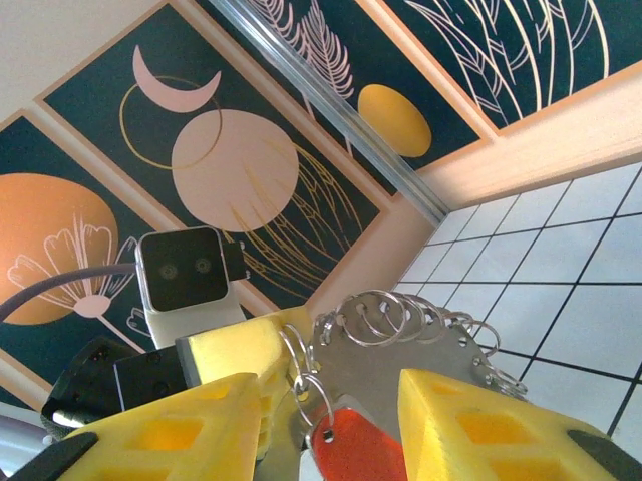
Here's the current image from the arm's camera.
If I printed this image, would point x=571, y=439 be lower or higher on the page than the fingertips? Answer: Lower
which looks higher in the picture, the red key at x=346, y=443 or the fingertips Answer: The fingertips
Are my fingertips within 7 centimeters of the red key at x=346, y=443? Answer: Yep
